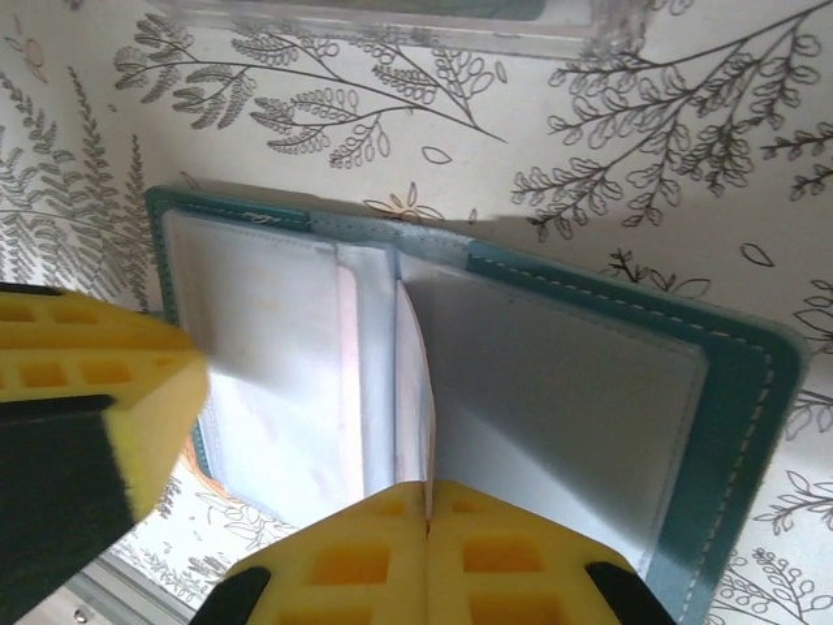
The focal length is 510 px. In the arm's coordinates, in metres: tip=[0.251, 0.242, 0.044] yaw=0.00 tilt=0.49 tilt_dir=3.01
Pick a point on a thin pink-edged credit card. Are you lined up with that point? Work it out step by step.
Thin pink-edged credit card: pixel (414, 378)
Going straight down, the gripper lands at: (485, 421)
Gap right in the picture ≈ -0.017 m
Gap up in the picture ≈ 0.008 m
Picture right, in the arm's axes = (cos(yaw), sin(yaw)) = (cos(0.00), sin(0.00)) = (1.000, 0.000)
Picture up, in the arm's axes = (-sin(yaw), cos(yaw)) = (0.000, 1.000)
Move = gap right * picture right + gap up * picture up = -0.017 * (1.000, 0.000) + 0.008 * (0.000, 1.000) = (-0.017, 0.008) m
New position = tip + move = (0.251, 0.242) + (-0.017, 0.008) = (0.234, 0.250) m
Length of the move = sqrt((-0.017)^2 + 0.008^2) = 0.019 m
Lined up (within 0.02 m)? 0.019 < 0.02, so yes
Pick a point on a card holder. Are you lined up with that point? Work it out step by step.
Card holder: pixel (730, 391)
Going straight down, the gripper lands at: (485, 421)
Gap right in the picture ≈ 0.047 m
Gap up in the picture ≈ 0.019 m
Picture right, in the arm's axes = (cos(yaw), sin(yaw)) = (cos(0.00), sin(0.00)) = (1.000, 0.000)
Picture up, in the arm's axes = (-sin(yaw), cos(yaw)) = (0.000, 1.000)
Move = gap right * picture right + gap up * picture up = 0.047 * (1.000, 0.000) + 0.019 * (0.000, 1.000) = (0.047, 0.019) m
New position = tip + move = (0.251, 0.242) + (0.047, 0.019) = (0.298, 0.261) m
Length of the move = sqrt(0.047^2 + 0.019^2) = 0.051 m
Lined up (within 0.02 m)? 0.051 >= 0.02, so no
